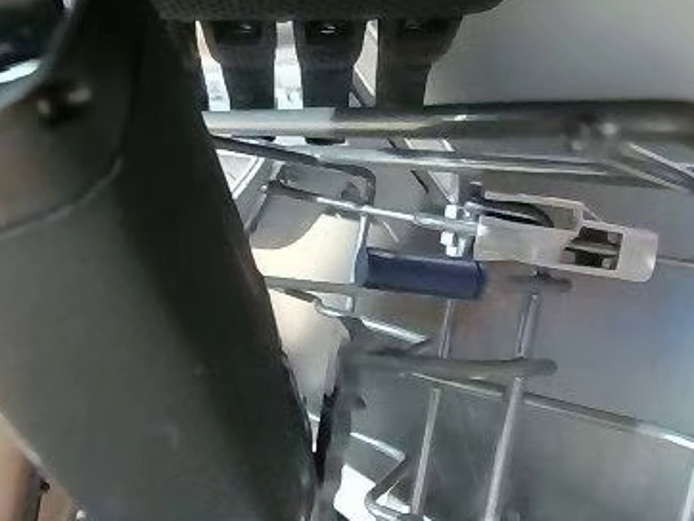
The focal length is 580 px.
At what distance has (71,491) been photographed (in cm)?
8.3

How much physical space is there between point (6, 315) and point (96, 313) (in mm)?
11

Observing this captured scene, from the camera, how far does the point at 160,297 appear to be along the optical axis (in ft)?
0.202

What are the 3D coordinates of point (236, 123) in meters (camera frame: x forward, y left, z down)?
(0.121, 0.024, -0.029)

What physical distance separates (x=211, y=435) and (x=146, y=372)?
0.014 meters

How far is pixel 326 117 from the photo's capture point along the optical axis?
123mm

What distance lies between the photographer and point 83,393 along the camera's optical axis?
0.222 feet

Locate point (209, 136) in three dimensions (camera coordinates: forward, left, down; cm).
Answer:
(7.1, 1.7, -1.5)

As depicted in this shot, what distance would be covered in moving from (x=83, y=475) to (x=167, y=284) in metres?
0.037

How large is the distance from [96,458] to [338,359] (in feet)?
0.186

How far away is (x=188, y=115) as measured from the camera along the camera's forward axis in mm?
65

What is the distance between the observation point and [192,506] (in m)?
0.081

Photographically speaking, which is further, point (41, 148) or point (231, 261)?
point (231, 261)

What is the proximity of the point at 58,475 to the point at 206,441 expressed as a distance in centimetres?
2.6

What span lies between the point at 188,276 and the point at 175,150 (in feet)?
0.047

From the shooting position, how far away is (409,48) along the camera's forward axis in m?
0.112

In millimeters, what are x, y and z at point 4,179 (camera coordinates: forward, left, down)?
(50, 32, -8)

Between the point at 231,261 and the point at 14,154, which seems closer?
the point at 14,154

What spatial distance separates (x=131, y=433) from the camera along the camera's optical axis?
71 millimetres

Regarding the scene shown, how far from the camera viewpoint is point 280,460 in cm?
8.6
